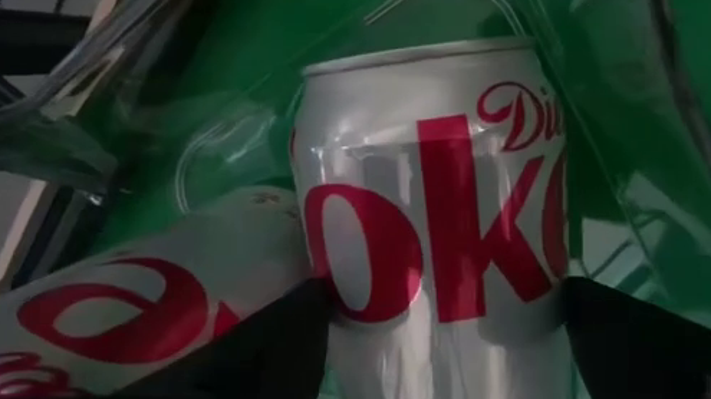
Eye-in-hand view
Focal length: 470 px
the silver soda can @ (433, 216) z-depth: 8.8 cm
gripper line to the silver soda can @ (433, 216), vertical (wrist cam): Up by 2.6 cm
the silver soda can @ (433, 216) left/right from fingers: Left by 0.4 cm
